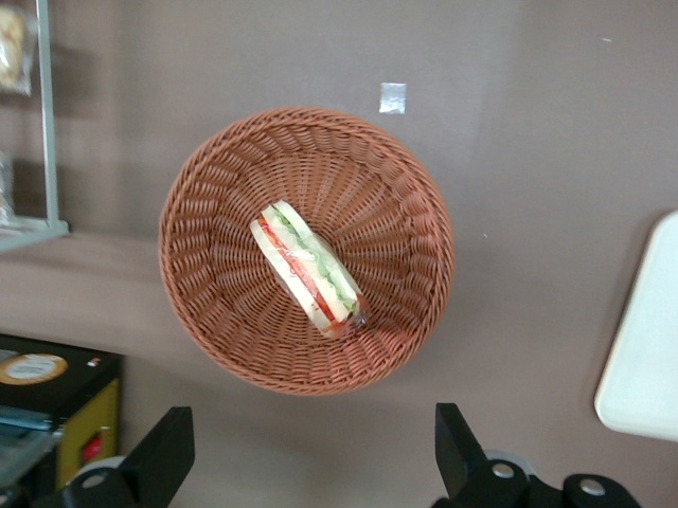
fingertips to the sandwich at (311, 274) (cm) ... 20.6
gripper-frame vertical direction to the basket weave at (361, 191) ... up
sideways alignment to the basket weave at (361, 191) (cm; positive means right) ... 3.4
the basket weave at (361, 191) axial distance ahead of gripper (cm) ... 28.5
